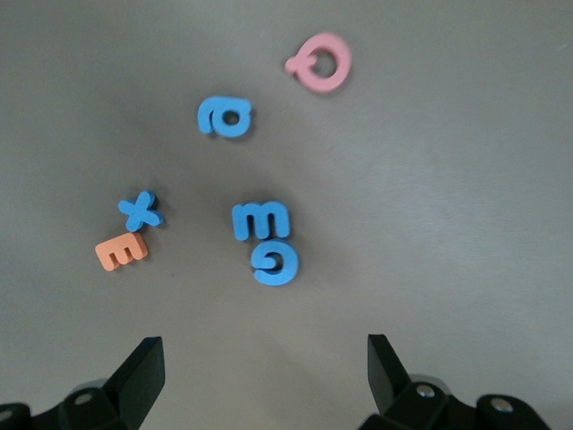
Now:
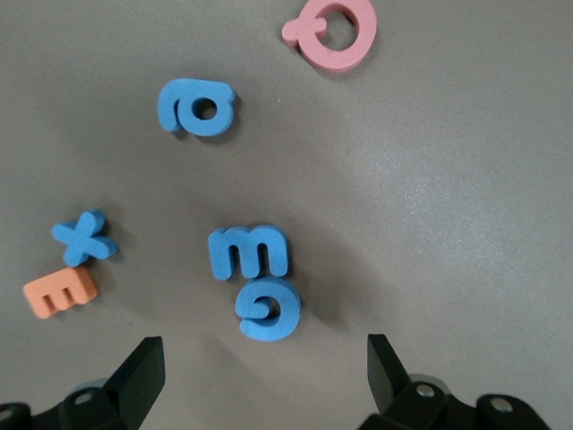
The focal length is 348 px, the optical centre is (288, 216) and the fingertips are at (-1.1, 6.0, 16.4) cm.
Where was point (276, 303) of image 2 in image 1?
[280, 257]
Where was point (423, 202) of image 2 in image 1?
[385, 184]
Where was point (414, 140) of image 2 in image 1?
[378, 140]
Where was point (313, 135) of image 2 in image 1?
[307, 136]
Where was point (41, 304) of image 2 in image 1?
[108, 259]
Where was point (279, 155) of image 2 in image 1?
[283, 150]
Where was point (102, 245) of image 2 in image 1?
[154, 215]
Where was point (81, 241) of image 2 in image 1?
[139, 212]
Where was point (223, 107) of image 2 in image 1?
[244, 117]
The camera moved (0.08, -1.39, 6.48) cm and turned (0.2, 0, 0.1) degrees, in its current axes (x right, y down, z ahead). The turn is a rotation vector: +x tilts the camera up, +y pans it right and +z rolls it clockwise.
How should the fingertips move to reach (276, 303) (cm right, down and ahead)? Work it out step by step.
Same point in image 1: (280, 257)
Lens distortion: small
Without the rotation = (280, 257) rotated by (-0.2, 0, -0.1) degrees = (280, 258)
Disparity in y = 258 − 303 = -45 px
Pixels from centre = 258 − 216 = 42 px
Depth = (focal length × move down − pixels from centre × move ahead) / disparity = (348 × (-1.39) − 42 × 6.48) / (-45) = (-483.72 − 272.16) / (-45) = -755.88 / (-45) = 16.8 cm
Right of the camera = (x − centre x) × depth / focal length = (276 − 288) × 16.8 / 348 = -0.6 cm
Down from the camera = (y − centre y) × depth / focal length = (303 − 216) × 16.8 / 348 = 4.2 cm
Offset = (right, down, depth) − fingertips = (-0.6, 4.2, 16.8) − (-1.1, 6.0, 16.4) = (0.5, -1.8, 0.4) cm
If I closed now, would that point be between the fingertips? maybe
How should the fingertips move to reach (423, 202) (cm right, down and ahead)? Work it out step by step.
Same point in image 1: (385, 184)
Lens distortion: small
Without the rotation = (385, 184) rotated by (-0.2, 0, -0.1) degrees = (385, 185)
Disparity in x = 385 − 423 = -38 px
Pixels from centre = 385 − 288 = 97 px
Depth = (focal length × move right − pixels from centre × move ahead) / disparity = (348 × 0.08 − 97 × 6.48) / (-38) = (27.84 − 628.56) / (-38) = -600.72 / (-38) = 15.8 cm
Right of the camera = (x − centre x) × depth / focal length = (423 − 288) × 15.8 / 348 = 6.1 cm
Down from the camera = (y − centre y) × depth / focal length = (202 − 216) × 15.8 / 348 = -0.6 cm
Offset = (right, down, depth) − fingertips = (6.1, -0.6, 15.8) − (-1.1, 6.0, 16.4) = (7.2, -6.6, -0.6) cm
If I closed now, would that point be between the fingertips? no
